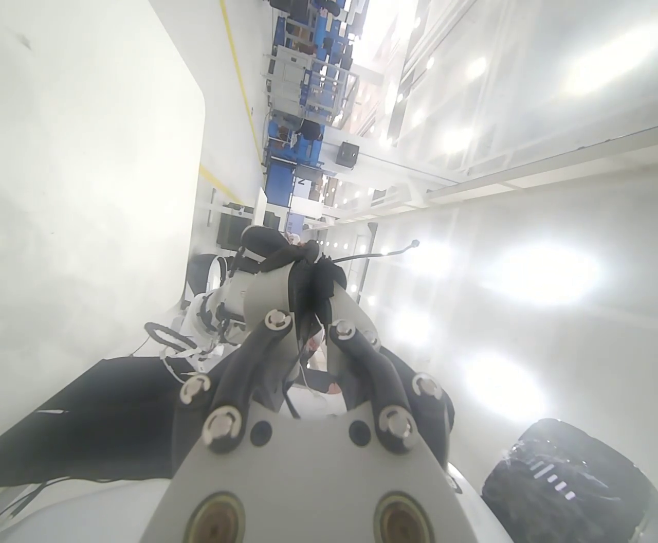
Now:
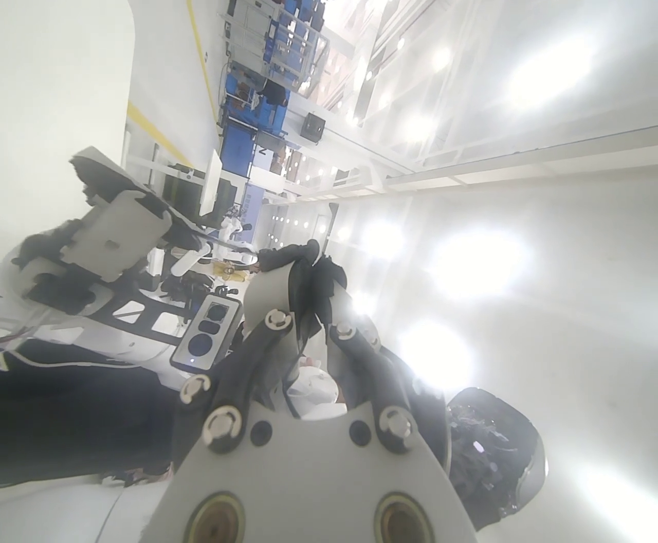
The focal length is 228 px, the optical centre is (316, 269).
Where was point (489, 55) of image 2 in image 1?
[531, 54]
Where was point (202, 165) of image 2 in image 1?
[251, 201]
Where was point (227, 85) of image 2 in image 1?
[270, 130]
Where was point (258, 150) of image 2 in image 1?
[297, 181]
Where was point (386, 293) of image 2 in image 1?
[437, 313]
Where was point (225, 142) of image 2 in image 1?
[269, 179]
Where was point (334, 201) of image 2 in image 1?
[373, 221]
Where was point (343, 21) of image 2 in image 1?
[371, 55]
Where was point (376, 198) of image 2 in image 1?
[417, 213]
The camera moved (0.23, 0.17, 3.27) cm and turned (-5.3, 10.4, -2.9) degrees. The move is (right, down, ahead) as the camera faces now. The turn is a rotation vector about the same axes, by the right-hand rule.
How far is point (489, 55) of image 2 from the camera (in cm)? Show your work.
Same point in image 1: (531, 54)
Lens distortion: small
Corrected for the turn = (531, 54) rotated by (5.3, -10.4, 2.9) degrees = (487, 57)
Disparity in x = 487 - 489 = -2 px, too small to triangulate
Estimated depth ≈ 391.1 cm
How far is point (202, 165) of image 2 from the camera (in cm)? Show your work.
Same point in image 1: (251, 201)
Lens distortion: small
Corrected for the turn = (251, 201) rotated by (5.3, -10.4, 2.9) degrees = (205, 167)
Disparity in x = 205 - 202 = 3 px, too small to triangulate
Estimated depth ≈ 458.6 cm
